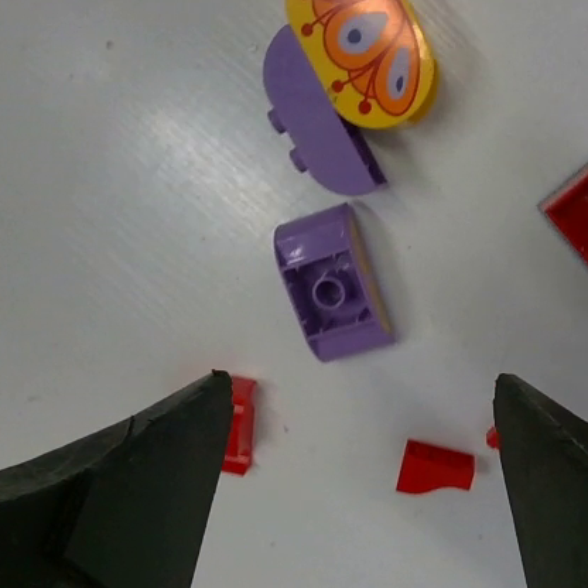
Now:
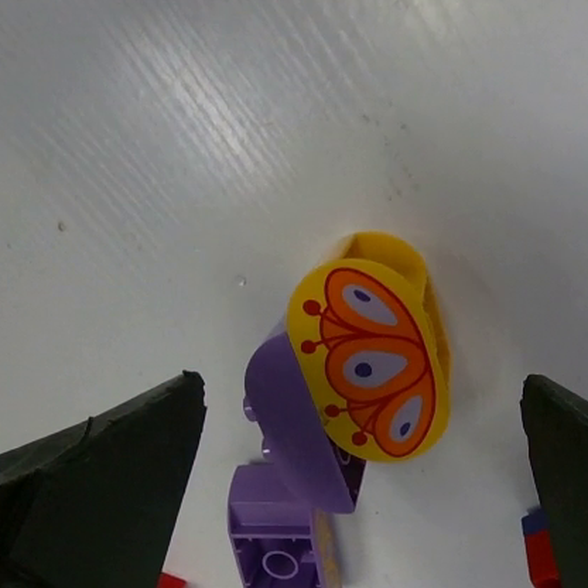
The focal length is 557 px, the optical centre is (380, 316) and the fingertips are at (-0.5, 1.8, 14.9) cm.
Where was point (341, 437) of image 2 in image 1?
[349, 111]
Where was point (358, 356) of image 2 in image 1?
[348, 25]
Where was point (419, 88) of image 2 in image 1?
out of view
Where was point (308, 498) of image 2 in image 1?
[335, 188]
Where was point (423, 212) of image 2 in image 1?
out of view
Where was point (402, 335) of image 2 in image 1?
out of view
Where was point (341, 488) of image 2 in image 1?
[360, 166]
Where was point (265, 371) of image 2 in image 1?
[277, 67]
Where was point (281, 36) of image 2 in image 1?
out of view
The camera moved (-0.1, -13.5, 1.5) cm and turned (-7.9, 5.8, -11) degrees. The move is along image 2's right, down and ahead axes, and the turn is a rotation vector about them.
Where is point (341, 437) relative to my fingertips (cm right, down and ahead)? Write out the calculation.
In image 1: (349, 111)
Lens distortion: small
Corrected for the turn = (349, 111) rotated by (7.9, -5.8, 11) degrees = (339, 9)
Disparity in y = 9 - 437 = -428 px
Pixels from centre = 9 - 316 = -307 px
Depth = (focal length × move down - pixels from centre × move ahead) / disparity = (557 × (-13.5) - (-307) × 1.5) / (-428) = (-7519.5 - (-460.5)) / (-428) = -7059 / (-428) = 16.5 cm
Right of the camera = (x - centre x) × depth / focal length = (341 - 380) × 16.5 / 557 = -1.2 cm
Down from the camera = (y - centre y) × depth / focal length = (437 - 316) × 16.5 / 557 = 3.6 cm
Offset = (right, down, depth) - fingertips = (-1.2, 3.6, 16.5) - (-0.5, 1.8, 14.9) = (-0.7, 1.8, 1.6) cm
Is that point where the fingertips would close? no
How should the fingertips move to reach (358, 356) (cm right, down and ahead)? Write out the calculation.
In image 1: (348, 25)
Lens distortion: small
Corrected for the turn = (348, 25) rotated by (7.9, -5.8, 11) degrees = (355, -89)
Disparity in y = -89 - 356 = -445 px
Pixels from centre = -89 - 316 = -405 px
Depth = (focal length × move down - pixels from centre × move ahead) / disparity = (557 × (-13.5) - (-405) × 1.5) / (-445) = (-7519.5 - (-607.5)) / (-445) = -6912 / (-445) = 15.5 cm
Right of the camera = (x - centre x) × depth / focal length = (358 - 380) × 15.5 / 557 = -0.6 cm
Down from the camera = (y - centre y) × depth / focal length = (356 - 316) × 15.5 / 557 = 1.1 cm
Offset = (right, down, depth) - fingertips = (-0.6, 1.1, 15.5) - (-0.5, 1.8, 14.9) = (-0.1, -0.7, 0.6) cm
Is that point where the fingertips would close? maybe
